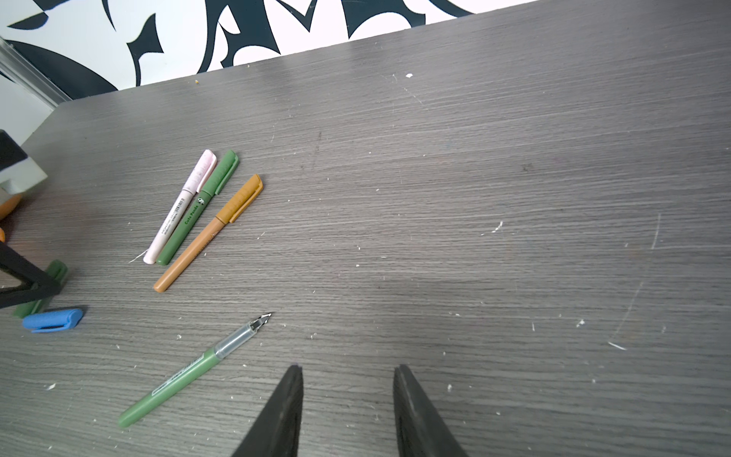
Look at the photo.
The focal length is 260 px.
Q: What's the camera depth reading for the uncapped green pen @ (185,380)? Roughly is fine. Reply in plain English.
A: Looks like 7 in.
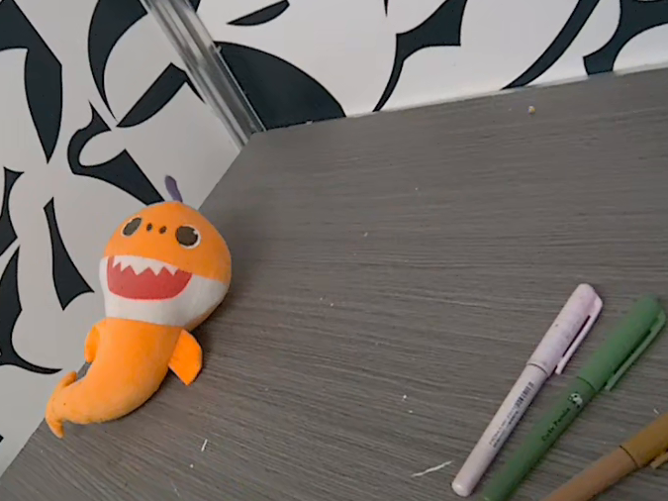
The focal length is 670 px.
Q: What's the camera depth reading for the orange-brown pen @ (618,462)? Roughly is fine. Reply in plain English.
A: Looks like 13 in.
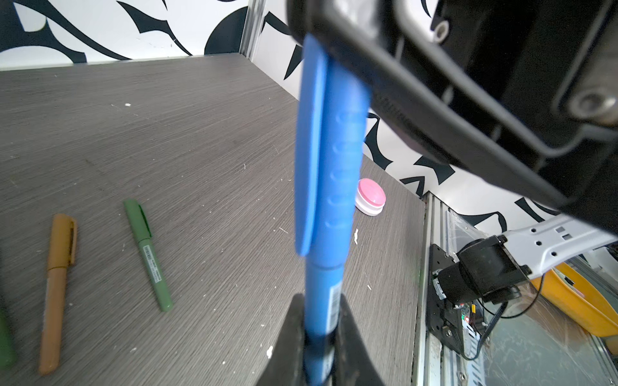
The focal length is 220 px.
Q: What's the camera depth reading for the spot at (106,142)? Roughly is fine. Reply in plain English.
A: Looks like 12 in.
